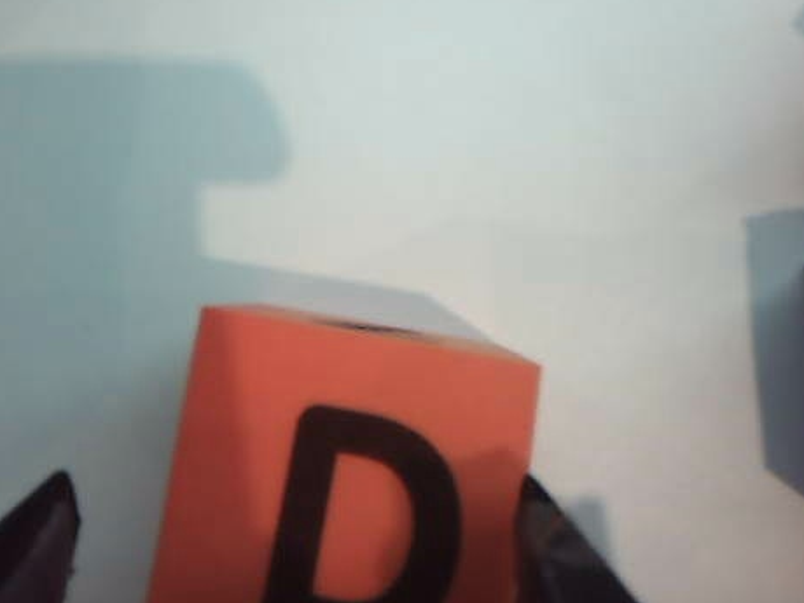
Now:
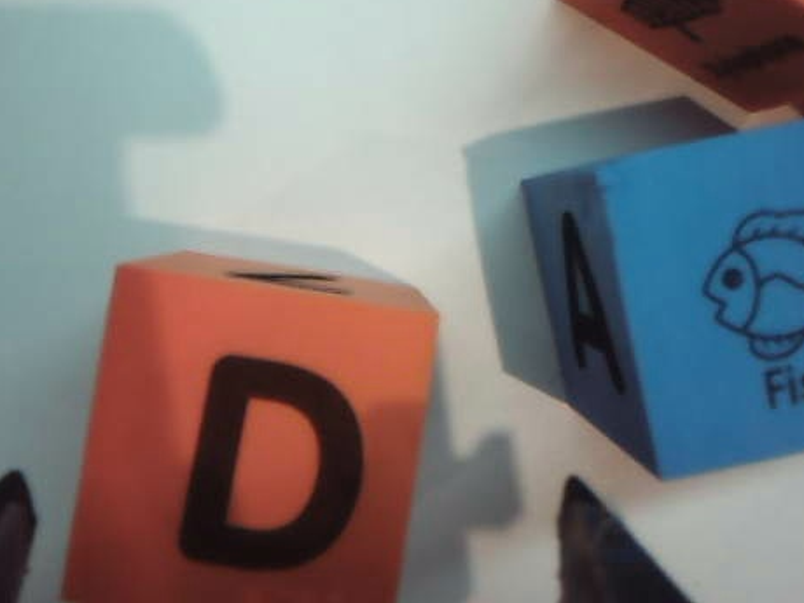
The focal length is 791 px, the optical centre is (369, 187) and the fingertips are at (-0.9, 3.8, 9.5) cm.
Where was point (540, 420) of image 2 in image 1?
[796, 527]
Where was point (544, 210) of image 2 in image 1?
out of view
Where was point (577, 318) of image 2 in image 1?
out of view
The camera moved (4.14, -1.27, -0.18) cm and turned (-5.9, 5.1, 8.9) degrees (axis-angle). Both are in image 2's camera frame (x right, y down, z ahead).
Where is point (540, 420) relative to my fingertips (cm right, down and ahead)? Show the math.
In image 1: (796, 527)
Lens distortion: small
Without the rotation = (796, 527) rotated by (5.9, -5.1, -8.9) degrees = (734, 364)
Parallax in x = 734 − 540 = 194 px
Pixels from centre = 734 − 369 = 365 px
Depth = (focal length × move right − pixels from centre × move ahead) / parallax = (791 × 4.14 − 365 × (-0.18)) / 194 = (3274.74 − (-65.7)) / 194 = 3340.44 / 194 = 17.2 cm
Right of the camera = (x − centre x) × depth / focal length = (540 − 369) × 17.2 / 791 = 3.7 cm
Down from the camera = (y − centre y) × depth / focal length = (420 − 187) × 17.2 / 791 = 5.1 cm
From the fingertips = (right, down, depth) − fingertips = (3.7, 5.1, 17.2) − (-0.9, 3.8, 9.5) = (4.6, 1.3, 7.7) cm
Would closing now pinch that exact spot? no
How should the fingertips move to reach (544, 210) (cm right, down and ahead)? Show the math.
In image 1: out of view, so can't triangulate
Depth by eye ≈ 15.8 cm
Right of the camera = (x − centre x) × depth / focal length = (544 − 369) × 15.8 / 791 = 3.5 cm
Down from the camera = (y − centre y) × depth / focal length = (210 − 187) × 15.8 / 791 = 0.5 cm
From the fingertips = (right, down, depth) − fingertips = (3.5, 0.5, 15.8) − (-0.9, 3.8, 9.5) = (4.4, -3.3, 6.3) cm
Would closing now pinch that exact spot? no
